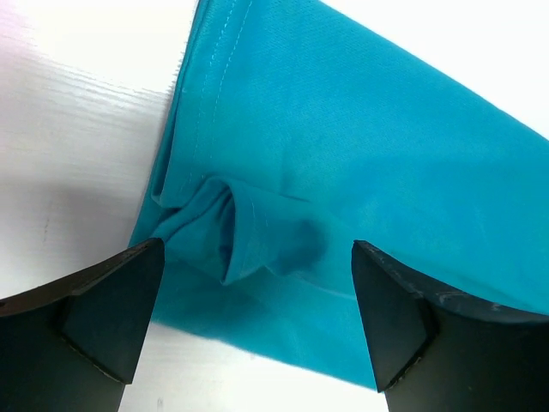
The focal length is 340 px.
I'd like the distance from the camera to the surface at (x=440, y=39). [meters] 0.192
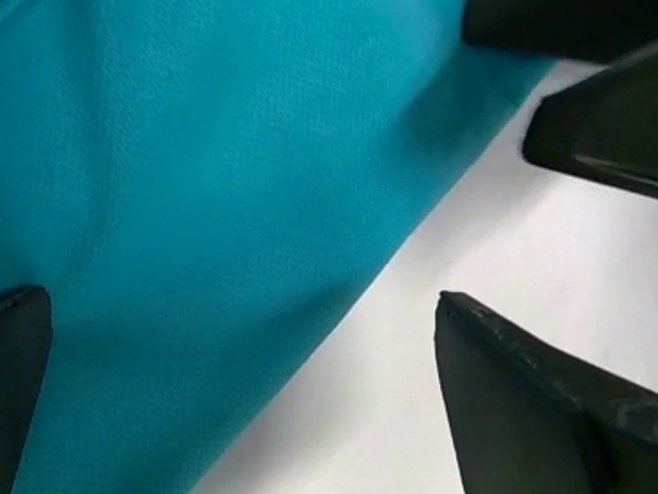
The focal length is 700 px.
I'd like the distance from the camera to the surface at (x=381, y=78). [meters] 0.193
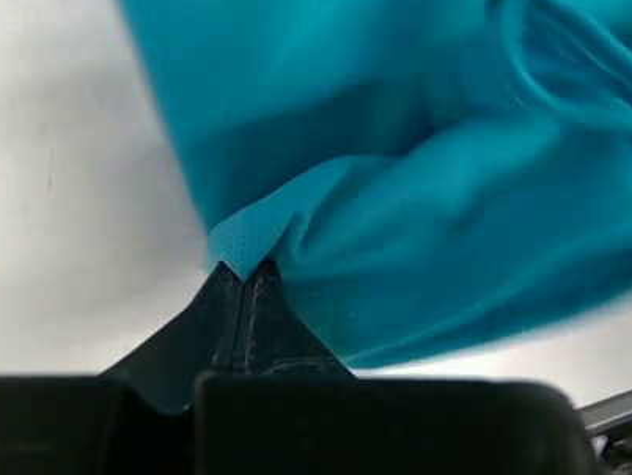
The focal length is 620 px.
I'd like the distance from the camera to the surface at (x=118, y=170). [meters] 0.195
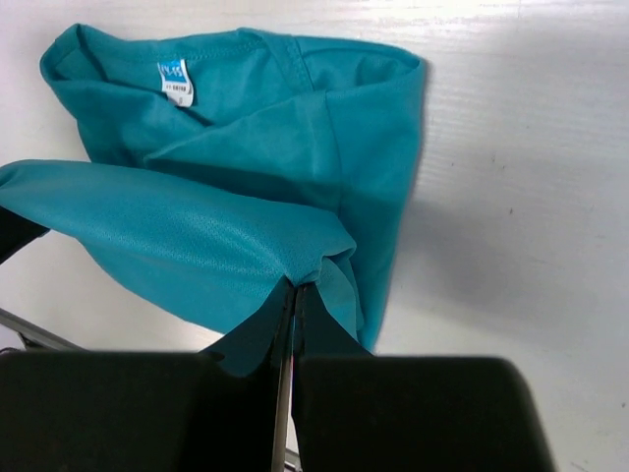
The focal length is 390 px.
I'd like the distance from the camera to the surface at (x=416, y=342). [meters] 0.262
